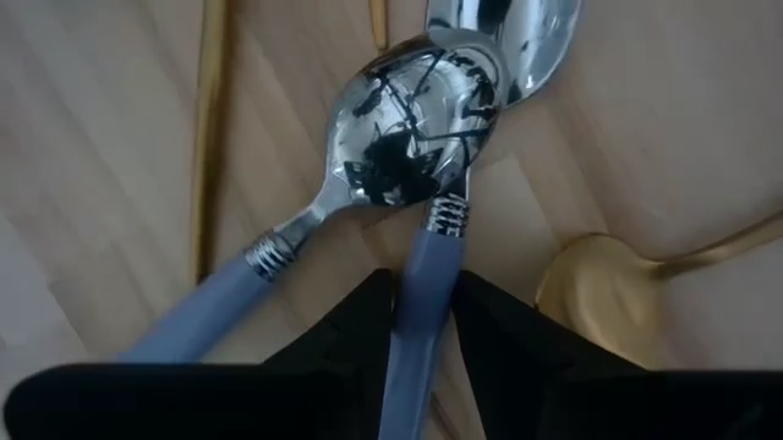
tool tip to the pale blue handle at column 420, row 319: 12 millimeters.
